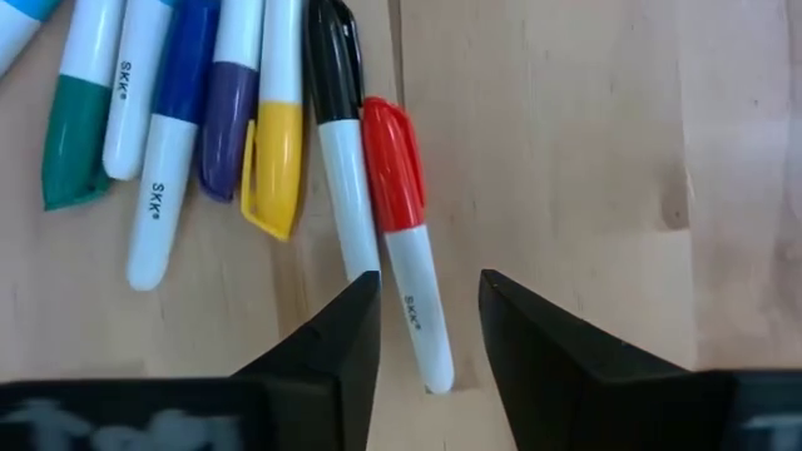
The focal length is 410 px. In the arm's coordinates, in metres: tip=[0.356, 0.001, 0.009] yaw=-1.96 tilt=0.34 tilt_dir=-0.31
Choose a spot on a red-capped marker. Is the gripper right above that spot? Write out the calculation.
Red-capped marker: at (389, 133)
Where the gripper would land: (435, 288)
Gap right in the image ≈ -0.014 m
Gap up in the image ≈ 0.044 m
Image right, in the arm's axes = (cos(yaw), sin(yaw)) = (cos(-1.96), sin(-1.96)) = (-0.379, -0.925)
Image up, in the arm's axes = (-sin(yaw), cos(yaw)) = (0.925, -0.379)
Move = gap right * image right + gap up * image up = -0.014 * (-0.379, -0.925) + 0.044 * (0.925, -0.379) = (0.046, -0.004) m
New position = tip + move = (0.356, 0.001) + (0.046, -0.004) = (0.402, -0.003) m
Distance to move = sqrt(0.046^2 + (-0.004)^2) = 0.046 m
Lined up (within 0.02 m)? 0.046 >= 0.02, so no
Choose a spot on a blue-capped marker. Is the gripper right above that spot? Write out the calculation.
Blue-capped marker: at (177, 117)
Where the gripper would land: (435, 288)
Gap right in the image ≈ -0.073 m
Gap up in the image ≈ 0.048 m
Image right, in the arm's axes = (cos(yaw), sin(yaw)) = (cos(-1.96), sin(-1.96)) = (-0.379, -0.925)
Image up, in the arm's axes = (-sin(yaw), cos(yaw)) = (0.925, -0.379)
Move = gap right * image right + gap up * image up = -0.073 * (-0.379, -0.925) + 0.048 * (0.925, -0.379) = (0.072, 0.049) m
New position = tip + move = (0.356, 0.001) + (0.072, 0.049) = (0.428, 0.050) m
Distance to move = sqrt(0.072^2 + 0.049^2) = 0.087 m
Lined up (within 0.02 m)? 0.087 >= 0.02, so no
